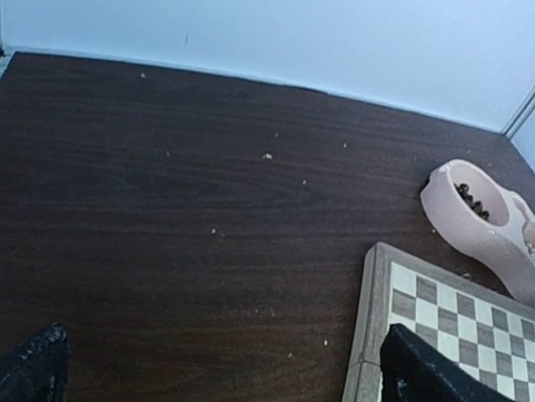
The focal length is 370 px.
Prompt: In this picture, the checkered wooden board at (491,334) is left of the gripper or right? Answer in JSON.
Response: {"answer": "right"}

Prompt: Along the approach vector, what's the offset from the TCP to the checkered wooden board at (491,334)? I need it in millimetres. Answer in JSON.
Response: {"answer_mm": 142}

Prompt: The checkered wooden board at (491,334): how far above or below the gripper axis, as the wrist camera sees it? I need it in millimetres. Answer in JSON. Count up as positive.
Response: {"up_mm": -223}

